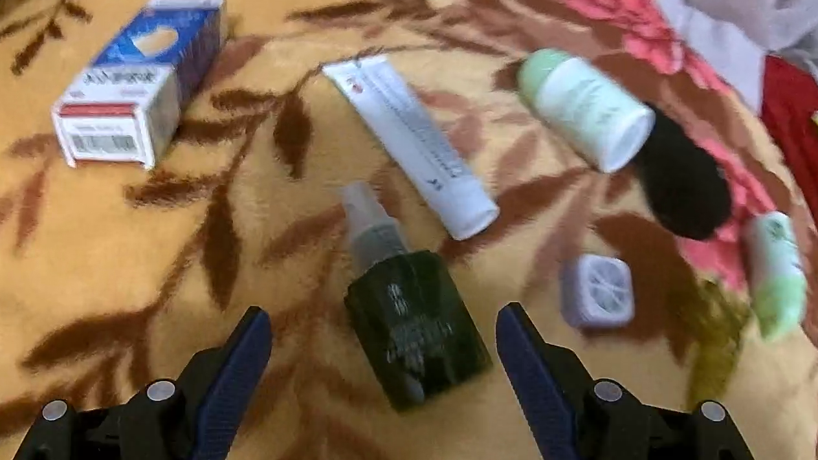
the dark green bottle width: 37 mm
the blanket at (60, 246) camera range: 123 mm
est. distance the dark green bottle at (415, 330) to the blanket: 146 mm
